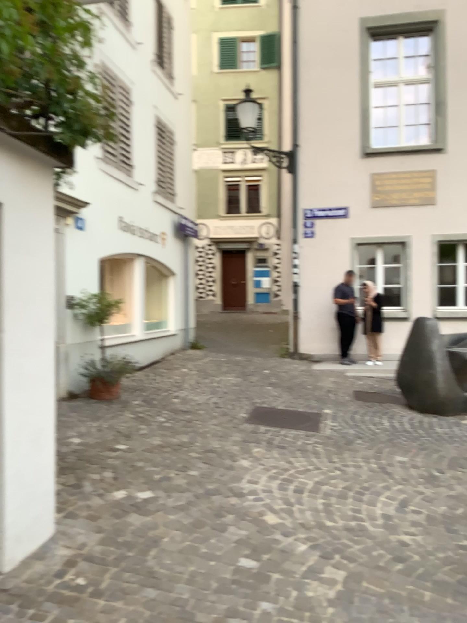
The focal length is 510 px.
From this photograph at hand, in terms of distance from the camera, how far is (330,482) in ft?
13.4

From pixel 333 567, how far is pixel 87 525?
1431mm

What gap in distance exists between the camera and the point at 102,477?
12.4 ft

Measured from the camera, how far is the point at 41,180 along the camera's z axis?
109 inches

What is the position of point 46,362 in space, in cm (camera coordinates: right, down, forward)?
(-102, 29, 280)

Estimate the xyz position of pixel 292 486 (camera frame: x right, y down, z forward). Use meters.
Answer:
(0.44, 1.34, 3.91)

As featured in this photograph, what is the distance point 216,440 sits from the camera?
4.84 meters

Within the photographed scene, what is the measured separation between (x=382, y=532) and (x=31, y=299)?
8.47 ft

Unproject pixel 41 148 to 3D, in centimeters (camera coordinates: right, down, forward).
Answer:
(-102, -85, 272)

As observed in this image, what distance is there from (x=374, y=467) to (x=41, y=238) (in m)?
3.35

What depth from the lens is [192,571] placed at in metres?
2.65

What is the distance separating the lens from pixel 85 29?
105 inches

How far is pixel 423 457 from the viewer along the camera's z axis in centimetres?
486

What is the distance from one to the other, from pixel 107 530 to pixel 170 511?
0.45 m

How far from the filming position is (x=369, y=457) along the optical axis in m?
4.75

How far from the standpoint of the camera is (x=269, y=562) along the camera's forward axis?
2812 mm

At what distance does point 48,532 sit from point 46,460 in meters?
0.41
